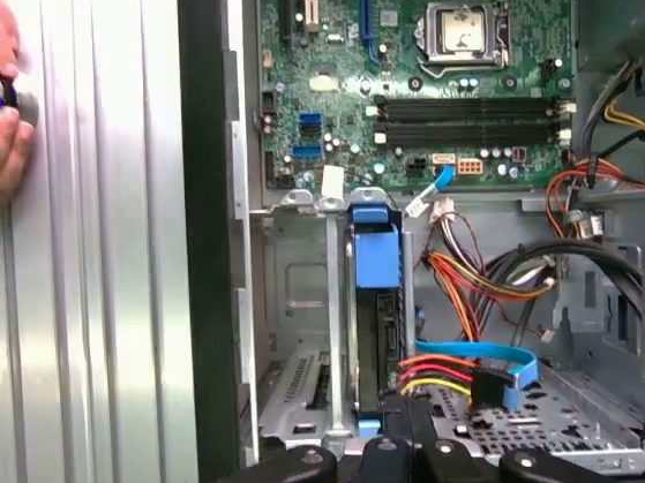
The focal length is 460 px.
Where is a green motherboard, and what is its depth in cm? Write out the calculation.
Position in the image: (406, 68)
Opposite edges: (261, 74), (571, 74)
Span in the image = 571 - 261 = 310 px
Actual span: about 24.7 cm
Distance = focal length * actual span / span in the image = 460 * 24.7 / 310 = 36.7 cm
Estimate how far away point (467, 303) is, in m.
0.315
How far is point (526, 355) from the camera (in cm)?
23.2
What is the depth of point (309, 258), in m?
0.378
